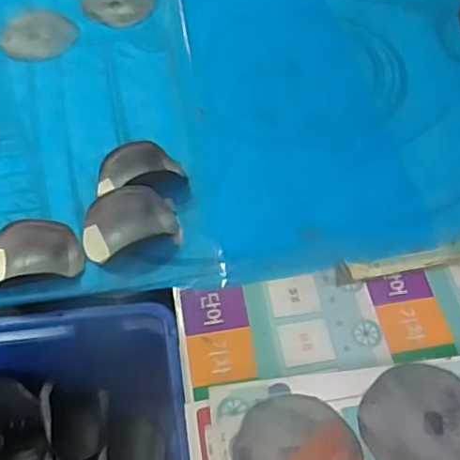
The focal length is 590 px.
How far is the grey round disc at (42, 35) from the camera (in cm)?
114.6
